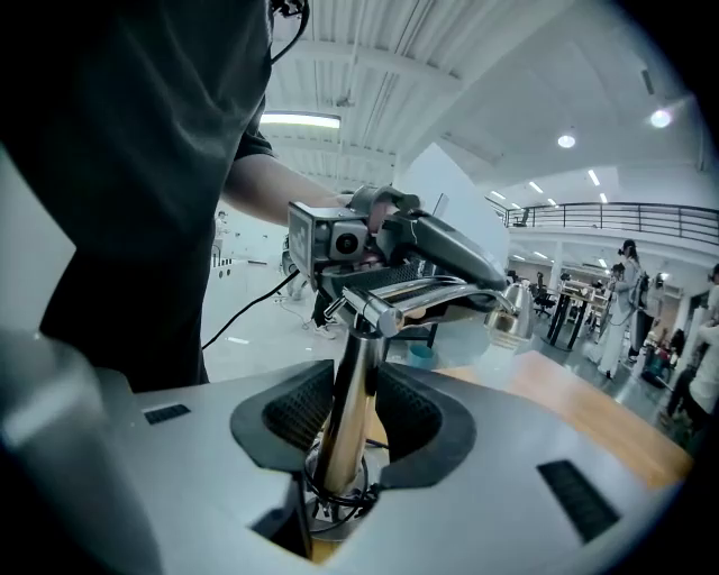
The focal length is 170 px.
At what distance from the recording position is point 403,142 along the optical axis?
7.157ft

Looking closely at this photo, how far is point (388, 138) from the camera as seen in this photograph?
2.172 meters

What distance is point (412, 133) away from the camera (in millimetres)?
1875

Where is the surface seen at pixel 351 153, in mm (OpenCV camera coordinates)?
(-136, -2329, 2570)

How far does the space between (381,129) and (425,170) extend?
1099mm

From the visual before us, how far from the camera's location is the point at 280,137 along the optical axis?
234.5 centimetres

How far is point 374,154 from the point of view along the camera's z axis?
2.620m

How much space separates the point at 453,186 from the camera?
116.63 inches

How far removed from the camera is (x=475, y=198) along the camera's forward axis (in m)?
3.315

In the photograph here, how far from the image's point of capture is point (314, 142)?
2.462m

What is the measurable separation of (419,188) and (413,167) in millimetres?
367

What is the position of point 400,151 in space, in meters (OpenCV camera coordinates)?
(0.690, -2.212, 2.344)

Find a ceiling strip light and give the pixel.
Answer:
(300,118)
